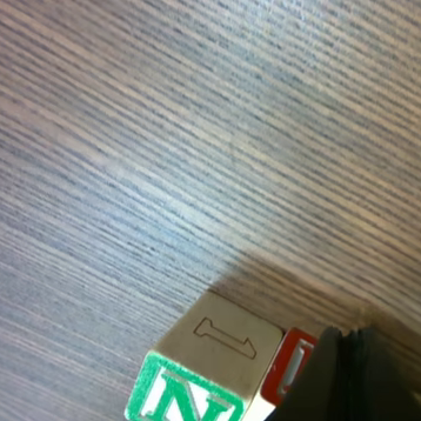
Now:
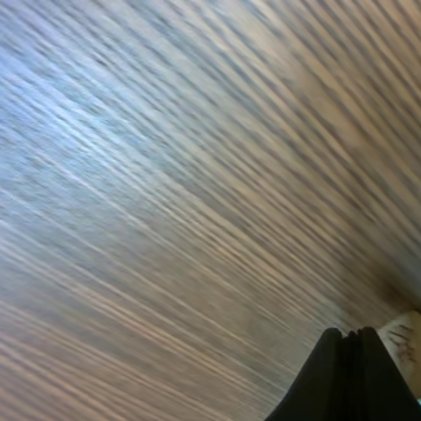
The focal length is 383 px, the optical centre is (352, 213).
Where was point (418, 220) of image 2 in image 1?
[178, 210]
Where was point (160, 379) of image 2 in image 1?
[81, 401]
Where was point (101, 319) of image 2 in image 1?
[22, 353]
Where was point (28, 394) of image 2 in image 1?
out of view
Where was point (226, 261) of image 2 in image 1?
[72, 283]
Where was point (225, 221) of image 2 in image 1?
[56, 250]
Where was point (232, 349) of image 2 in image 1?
[114, 363]
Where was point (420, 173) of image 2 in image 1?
[157, 169]
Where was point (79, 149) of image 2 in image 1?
out of view
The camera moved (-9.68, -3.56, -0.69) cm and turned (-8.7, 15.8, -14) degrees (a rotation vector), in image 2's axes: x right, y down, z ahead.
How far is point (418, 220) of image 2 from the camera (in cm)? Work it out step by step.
Same point in image 1: (178, 210)
Lens distortion: small
Without the rotation = (178, 210) rotated by (8.7, -15.8, 14) degrees = (38, 79)
Parallax in x = 38 - 418 = -380 px
Pixels from centre = 38 - 352 = -314 px
Depth = (focal length · move right - pixels from centre · move ahead) / parallax = (383 · (-9.68) - (-314) · (-0.69)) / (-380) = (-3707.44 - 216.66) / (-380) = -3924.1 / (-380) = 10.3 cm
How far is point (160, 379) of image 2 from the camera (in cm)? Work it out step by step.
Same point in image 1: (81, 401)
Lens distortion: small
Without the rotation = (81, 401) rotated by (8.7, -15.8, 14) degrees = (-142, 278)
Parallax in x = -142 - 160 = -302 px
Pixels from centre = -142 - 352 = -494 px
Depth = (focal length · move right - pixels from centre · move ahead) / parallax = (383 · (-9.68) - (-494) · (-0.69)) / (-302) = (-3707.44 - 340.86) / (-302) = -4048.3 / (-302) = 13.4 cm
